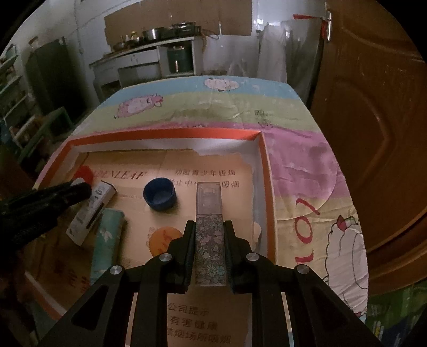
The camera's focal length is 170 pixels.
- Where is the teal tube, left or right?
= left
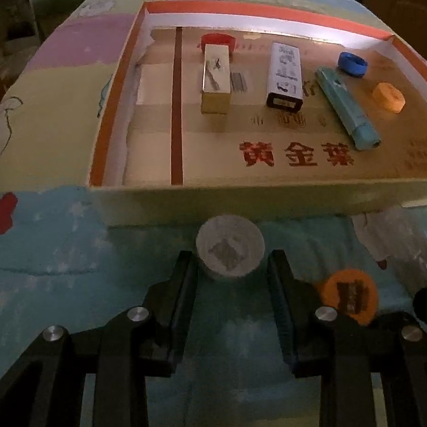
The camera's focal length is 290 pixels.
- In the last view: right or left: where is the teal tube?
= right
